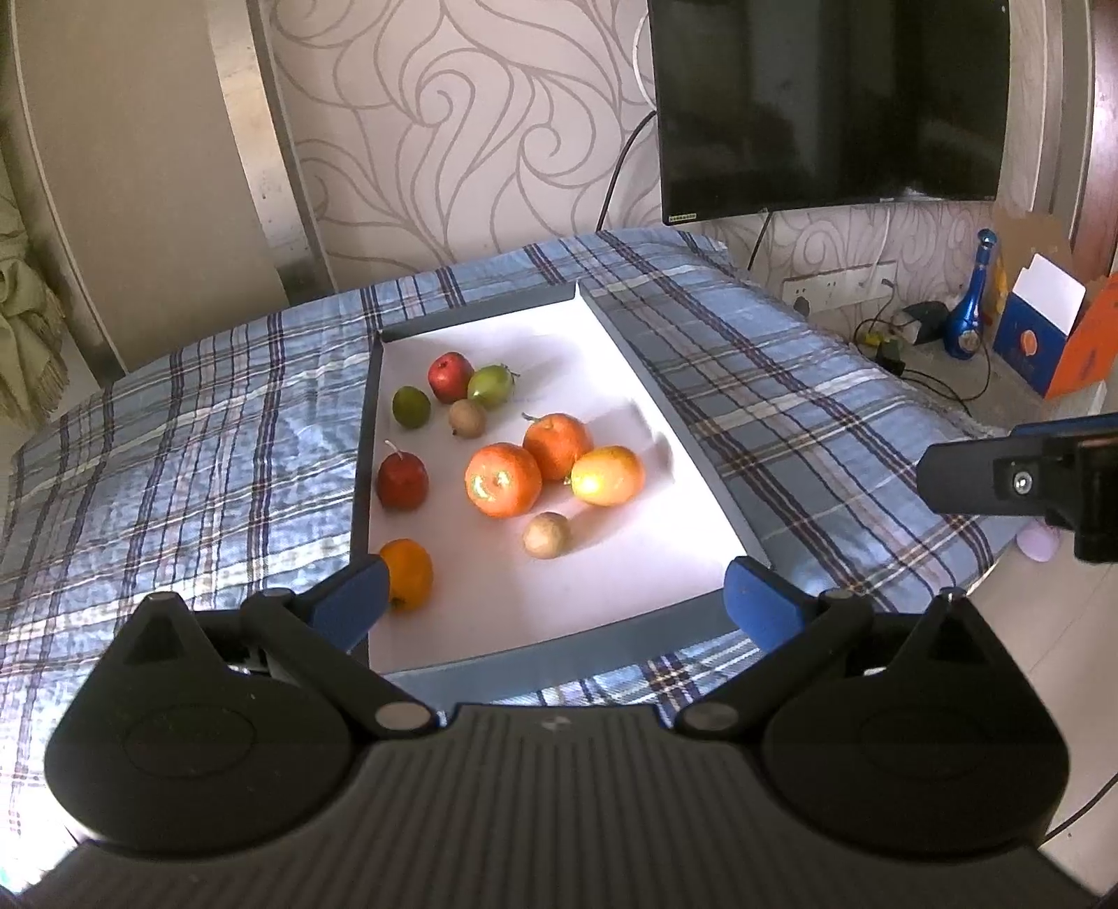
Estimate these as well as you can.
the orange seen at column 502, row 475 grasp width ... 1.6 inches.
breadth of the tray ... 7.1 inches.
closer: the red fruit seen at column 448, row 377 or the orange seen at column 502, row 475 ... The orange.
camera depth of the tray ... 9.2 inches.
